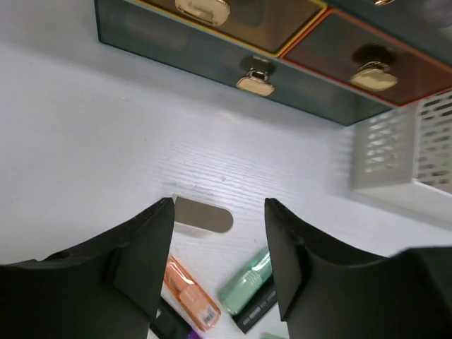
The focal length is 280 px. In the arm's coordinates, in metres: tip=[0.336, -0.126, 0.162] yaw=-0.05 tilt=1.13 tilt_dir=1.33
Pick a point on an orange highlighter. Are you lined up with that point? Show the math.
Orange highlighter: pixel (201, 308)
Spot straight below the gripper: (167, 216)
Error right in the picture ≈ 0.036 m
Error up in the picture ≈ -0.089 m
Picture right, in the arm's axes = (cos(yaw), sin(yaw)) = (cos(-0.05), sin(-0.05)) = (0.999, -0.050)
Picture up, in the arm's axes = (-sin(yaw), cos(yaw)) = (0.050, 0.999)
Move = error right · picture right + error up · picture up = 0.036 · (0.999, -0.050) + (-0.089) · (0.050, 0.999) = (0.032, -0.091) m
Goal = tip + move = (0.336, -0.126) + (0.032, -0.091) = (0.368, -0.217) m
Distance to move = √(0.032² + (-0.091)²) = 0.096 m
Lined up (within 0.02 m)? 0.096 ≥ 0.02, so no
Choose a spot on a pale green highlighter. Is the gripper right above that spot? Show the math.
Pale green highlighter: pixel (237, 292)
Spot straight below the gripper: (167, 216)
Error right in the picture ≈ 0.075 m
Error up in the picture ≈ -0.078 m
Picture right, in the arm's axes = (cos(yaw), sin(yaw)) = (cos(-0.05), sin(-0.05)) = (0.999, -0.050)
Picture up, in the arm's axes = (-sin(yaw), cos(yaw)) = (0.050, 0.999)
Move = error right · picture right + error up · picture up = 0.075 · (0.999, -0.050) + (-0.078) · (0.050, 0.999) = (0.071, -0.082) m
Goal = tip + move = (0.336, -0.126) + (0.071, -0.082) = (0.407, -0.208) m
Distance to move = √(0.071² + (-0.082)²) = 0.108 m
Lined up (within 0.02 m)? 0.108 ≥ 0.02, so no
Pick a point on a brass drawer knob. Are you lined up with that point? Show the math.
Brass drawer knob: pixel (210, 12)
Spot straight below the gripper: (167, 216)
Error right in the picture ≈ 0.003 m
Error up in the picture ≈ 0.140 m
Picture right, in the arm's axes = (cos(yaw), sin(yaw)) = (cos(-0.05), sin(-0.05)) = (0.999, -0.050)
Picture up, in the arm's axes = (-sin(yaw), cos(yaw)) = (0.050, 0.999)
Move = error right · picture right + error up · picture up = 0.003 · (0.999, -0.050) + 0.140 · (0.050, 0.999) = (0.010, 0.140) m
Goal = tip + move = (0.336, -0.126) + (0.010, 0.140) = (0.346, 0.014) m
Distance to move = √(0.010² + 0.140²) = 0.140 m
Lined up (within 0.02 m)? 0.140 ≥ 0.02, so no
